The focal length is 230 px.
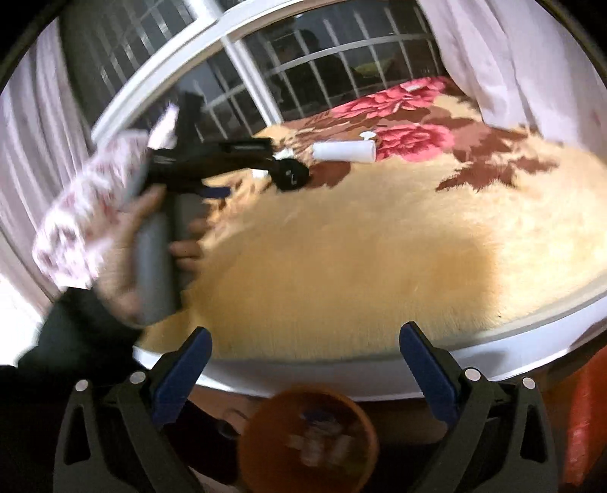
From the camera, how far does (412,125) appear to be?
1.233 ft

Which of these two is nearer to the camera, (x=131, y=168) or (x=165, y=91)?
(x=131, y=168)

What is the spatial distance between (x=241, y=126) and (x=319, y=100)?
32.4 centimetres

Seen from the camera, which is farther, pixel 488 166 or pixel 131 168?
pixel 131 168

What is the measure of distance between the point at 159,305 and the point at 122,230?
6.5 centimetres

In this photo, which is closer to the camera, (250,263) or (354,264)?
(354,264)

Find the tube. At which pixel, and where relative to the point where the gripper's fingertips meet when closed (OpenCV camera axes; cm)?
(343,152), offset (5.9, -21.4, 21.2)

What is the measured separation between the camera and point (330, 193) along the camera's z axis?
1.021ft

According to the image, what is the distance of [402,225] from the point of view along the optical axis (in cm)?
18.2

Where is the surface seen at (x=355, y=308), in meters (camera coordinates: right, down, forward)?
(0.035, 0.031, 0.158)

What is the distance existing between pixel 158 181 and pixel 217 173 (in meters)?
0.06

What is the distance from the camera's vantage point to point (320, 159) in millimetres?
383

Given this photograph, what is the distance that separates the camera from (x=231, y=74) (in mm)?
624

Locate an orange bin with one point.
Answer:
(341,402)

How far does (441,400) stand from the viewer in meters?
0.06

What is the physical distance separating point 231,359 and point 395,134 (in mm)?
441

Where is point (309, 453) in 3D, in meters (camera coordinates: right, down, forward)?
(0.008, 0.425, 0.394)

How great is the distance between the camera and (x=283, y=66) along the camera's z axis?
1.967ft

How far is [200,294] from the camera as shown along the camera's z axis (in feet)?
0.76
